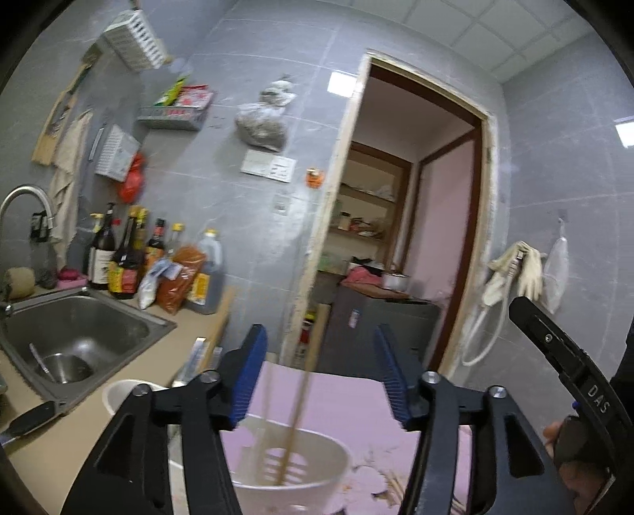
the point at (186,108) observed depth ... 58.8 centimetres.
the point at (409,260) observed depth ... 190.4 centimetres.
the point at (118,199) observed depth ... 60.8 centimetres.
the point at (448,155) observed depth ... 151.3 centimetres.
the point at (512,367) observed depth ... 66.5 centimetres.
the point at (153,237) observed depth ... 66.4 centimetres.
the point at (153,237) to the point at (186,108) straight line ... 44.8 centimetres.
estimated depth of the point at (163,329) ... 47.0 centimetres.
